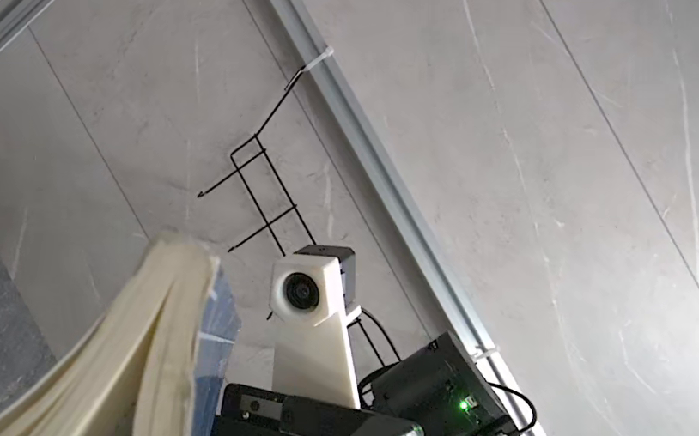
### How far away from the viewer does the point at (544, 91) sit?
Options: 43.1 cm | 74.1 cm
74.1 cm

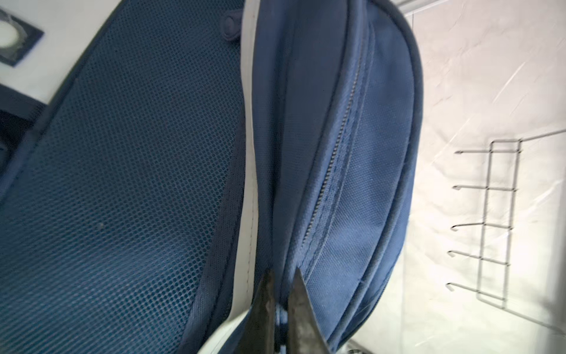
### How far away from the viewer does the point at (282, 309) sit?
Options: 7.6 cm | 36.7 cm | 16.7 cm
7.6 cm

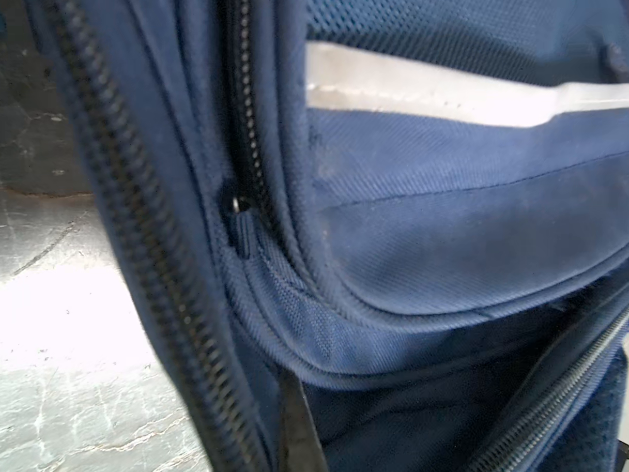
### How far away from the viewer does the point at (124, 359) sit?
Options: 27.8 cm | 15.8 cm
15.8 cm

